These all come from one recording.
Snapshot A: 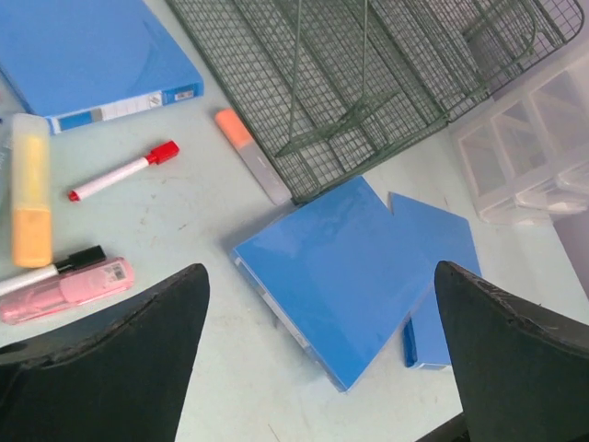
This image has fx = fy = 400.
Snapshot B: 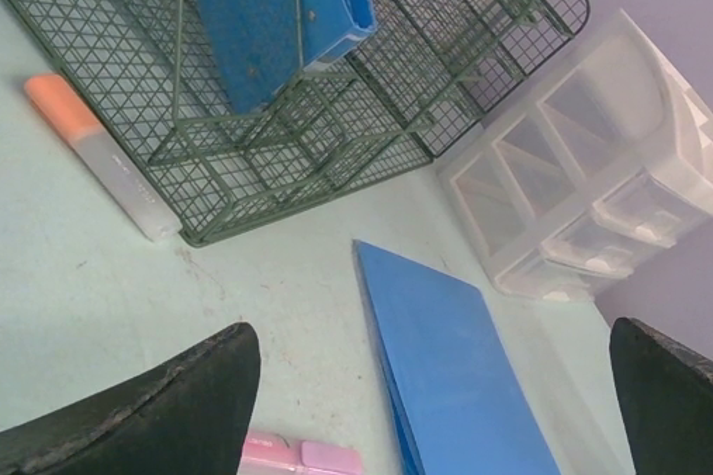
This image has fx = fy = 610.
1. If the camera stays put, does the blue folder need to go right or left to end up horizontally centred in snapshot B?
left
